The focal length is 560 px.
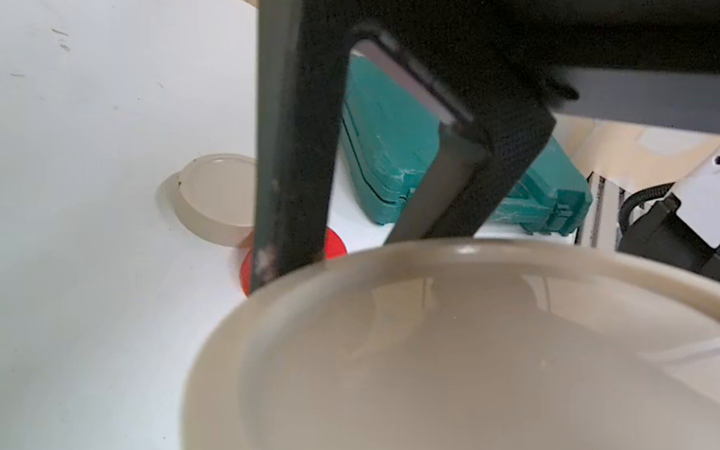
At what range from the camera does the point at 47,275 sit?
0.37 m

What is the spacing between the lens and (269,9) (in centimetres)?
9.5

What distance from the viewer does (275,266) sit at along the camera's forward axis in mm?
100

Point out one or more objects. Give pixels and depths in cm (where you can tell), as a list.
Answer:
- loose beige lid (212, 197): 43.1 cm
- green tool case (391, 136)

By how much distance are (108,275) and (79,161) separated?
10.7 cm

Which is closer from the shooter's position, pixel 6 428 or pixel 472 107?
pixel 472 107

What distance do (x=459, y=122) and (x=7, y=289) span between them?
327 millimetres

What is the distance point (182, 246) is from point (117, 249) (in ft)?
0.12

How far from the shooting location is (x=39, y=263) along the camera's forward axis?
375 millimetres

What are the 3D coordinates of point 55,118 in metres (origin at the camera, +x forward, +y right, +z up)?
(0.471, -0.219, 0.075)

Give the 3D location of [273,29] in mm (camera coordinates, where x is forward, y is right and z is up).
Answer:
(94, -13, 30)

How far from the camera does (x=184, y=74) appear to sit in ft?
1.85

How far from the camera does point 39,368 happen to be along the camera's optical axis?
12.94 inches

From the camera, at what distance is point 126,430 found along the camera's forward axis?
1.032ft

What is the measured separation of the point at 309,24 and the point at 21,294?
32.6 cm

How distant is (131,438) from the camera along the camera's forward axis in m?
0.31
